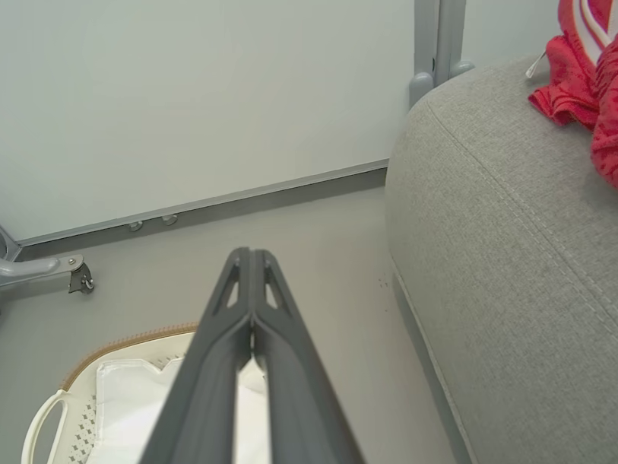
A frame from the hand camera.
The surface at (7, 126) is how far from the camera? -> 62 centimeters
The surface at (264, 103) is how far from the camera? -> 68 centimeters
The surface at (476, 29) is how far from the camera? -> 65 centimeters
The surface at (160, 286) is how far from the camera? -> 73 centimeters
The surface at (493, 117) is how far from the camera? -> 35 centimeters
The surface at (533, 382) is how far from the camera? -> 25 centimeters
